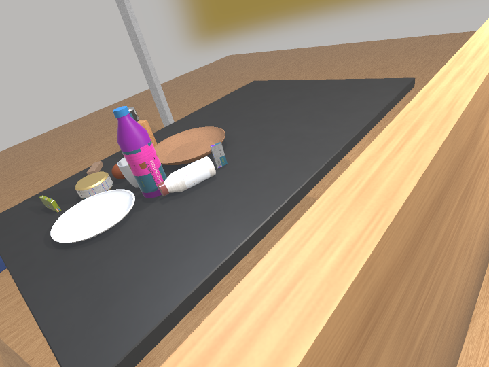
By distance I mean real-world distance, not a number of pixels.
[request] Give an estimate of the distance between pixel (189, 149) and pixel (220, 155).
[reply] 18cm.
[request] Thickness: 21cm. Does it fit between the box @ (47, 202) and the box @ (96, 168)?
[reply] No.
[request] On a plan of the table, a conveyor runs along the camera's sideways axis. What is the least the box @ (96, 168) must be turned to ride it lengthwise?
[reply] 85 degrees.
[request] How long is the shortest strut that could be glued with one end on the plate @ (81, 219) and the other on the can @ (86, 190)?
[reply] 1cm.
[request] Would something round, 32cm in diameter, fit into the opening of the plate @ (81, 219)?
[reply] No.
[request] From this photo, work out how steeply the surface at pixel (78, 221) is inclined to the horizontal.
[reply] 0 degrees.
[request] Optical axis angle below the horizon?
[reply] 31 degrees.
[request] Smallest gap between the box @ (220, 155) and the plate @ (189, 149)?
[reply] 4cm.
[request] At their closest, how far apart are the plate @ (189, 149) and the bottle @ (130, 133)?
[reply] 4cm.
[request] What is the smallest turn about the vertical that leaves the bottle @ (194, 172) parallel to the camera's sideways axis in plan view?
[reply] 33 degrees.
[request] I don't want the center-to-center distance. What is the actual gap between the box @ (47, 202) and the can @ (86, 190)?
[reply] 5cm.
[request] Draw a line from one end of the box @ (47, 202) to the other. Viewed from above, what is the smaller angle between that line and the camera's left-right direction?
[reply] 35 degrees.
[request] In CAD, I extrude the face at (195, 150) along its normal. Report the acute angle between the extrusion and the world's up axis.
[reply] 0 degrees.
